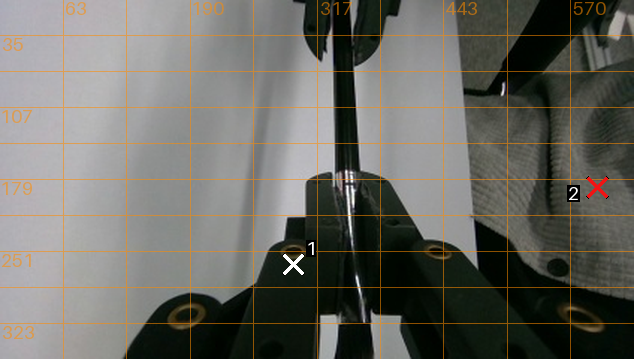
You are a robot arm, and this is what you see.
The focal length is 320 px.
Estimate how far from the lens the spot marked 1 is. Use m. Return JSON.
{"answer_m": 0.07}
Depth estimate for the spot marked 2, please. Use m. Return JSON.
{"answer_m": 0.27}
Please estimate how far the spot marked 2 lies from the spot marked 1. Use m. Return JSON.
{"answer_m": 0.31}
